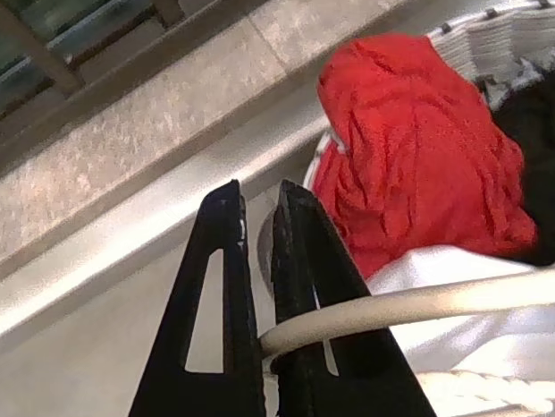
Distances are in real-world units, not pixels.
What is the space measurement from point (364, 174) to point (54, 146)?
361 millimetres

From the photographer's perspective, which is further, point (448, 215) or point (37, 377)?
point (37, 377)

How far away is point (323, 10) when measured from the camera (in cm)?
64.0

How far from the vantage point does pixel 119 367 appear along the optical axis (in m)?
0.83

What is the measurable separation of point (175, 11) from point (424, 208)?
1.053 feet

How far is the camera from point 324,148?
537 millimetres

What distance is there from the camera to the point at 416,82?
1.626 feet

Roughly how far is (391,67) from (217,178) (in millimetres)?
307

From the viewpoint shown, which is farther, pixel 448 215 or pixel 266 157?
pixel 266 157

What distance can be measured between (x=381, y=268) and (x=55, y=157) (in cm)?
37.9

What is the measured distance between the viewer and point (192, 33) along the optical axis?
62.1cm

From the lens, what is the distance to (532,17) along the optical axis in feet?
1.78

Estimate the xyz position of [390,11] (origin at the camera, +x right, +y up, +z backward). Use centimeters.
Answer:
(11.5, 20.6, -63.1)

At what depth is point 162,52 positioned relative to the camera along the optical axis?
62.1 cm

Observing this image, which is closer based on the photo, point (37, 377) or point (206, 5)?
point (206, 5)

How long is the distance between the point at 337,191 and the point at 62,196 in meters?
0.31

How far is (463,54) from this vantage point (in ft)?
1.92

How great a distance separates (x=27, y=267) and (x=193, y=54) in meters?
0.33

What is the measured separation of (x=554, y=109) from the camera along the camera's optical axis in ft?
1.71

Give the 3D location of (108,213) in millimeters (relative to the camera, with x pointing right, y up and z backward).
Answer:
(-200, -6, -669)

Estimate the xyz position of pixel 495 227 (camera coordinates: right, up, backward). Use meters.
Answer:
(0.167, -0.015, -0.475)
